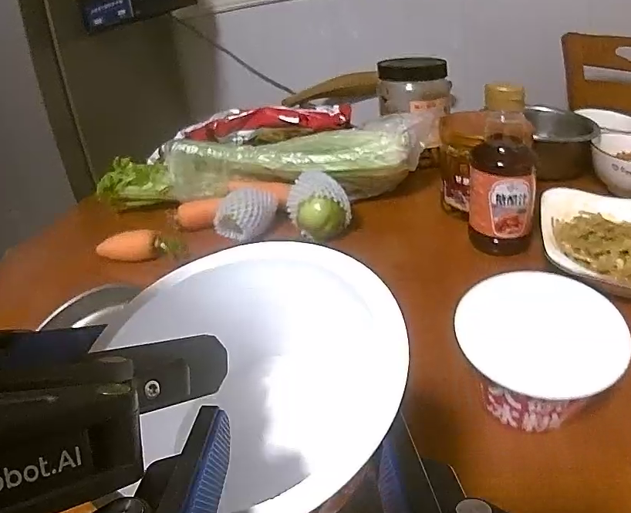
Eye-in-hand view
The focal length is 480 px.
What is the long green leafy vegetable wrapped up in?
A clear plastic bag
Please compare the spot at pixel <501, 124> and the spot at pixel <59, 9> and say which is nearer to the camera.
The spot at pixel <501, 124>.
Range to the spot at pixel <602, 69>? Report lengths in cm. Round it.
106 centimeters.
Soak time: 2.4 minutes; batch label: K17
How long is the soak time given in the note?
2.4 minutes
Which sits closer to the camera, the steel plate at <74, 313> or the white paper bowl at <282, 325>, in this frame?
The white paper bowl.
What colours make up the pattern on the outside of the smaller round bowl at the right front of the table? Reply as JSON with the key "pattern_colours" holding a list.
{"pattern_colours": ["red", "white"]}
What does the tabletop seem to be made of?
It seems to be made of wood with a brown finish.
